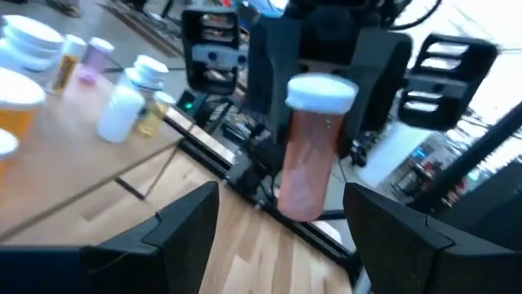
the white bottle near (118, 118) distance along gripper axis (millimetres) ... 196
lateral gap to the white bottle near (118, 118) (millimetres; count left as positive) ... +175
